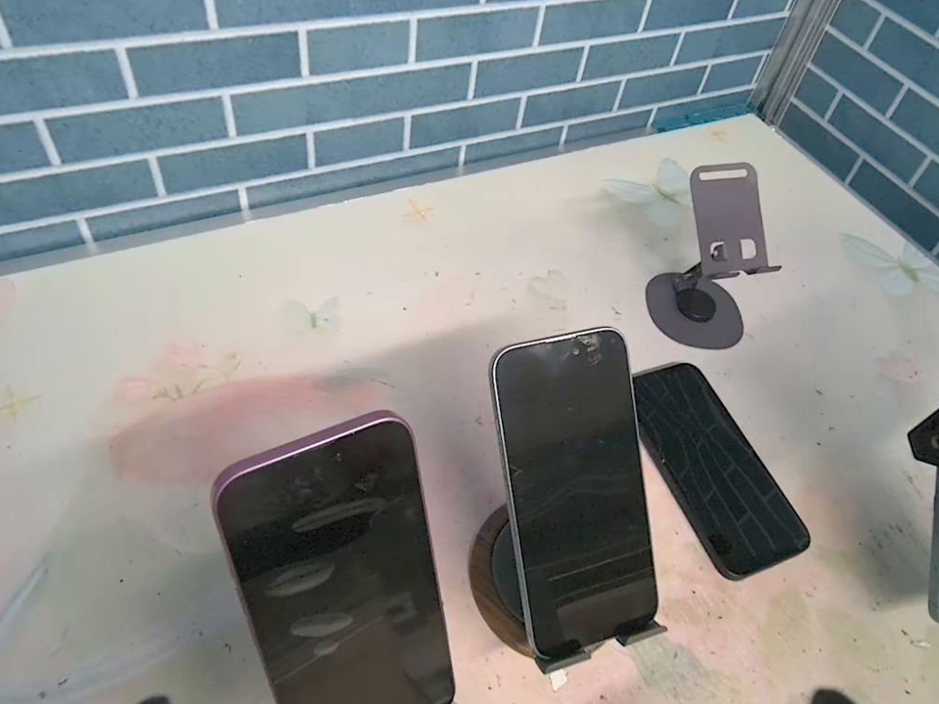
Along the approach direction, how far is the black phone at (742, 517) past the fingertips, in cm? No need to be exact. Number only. 25
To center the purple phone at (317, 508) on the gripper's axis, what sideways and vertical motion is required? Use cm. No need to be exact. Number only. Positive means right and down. -6, 6
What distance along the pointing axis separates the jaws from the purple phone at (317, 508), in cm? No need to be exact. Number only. 11
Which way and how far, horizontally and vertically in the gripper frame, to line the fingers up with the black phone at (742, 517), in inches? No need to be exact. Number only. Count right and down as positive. 6, 7
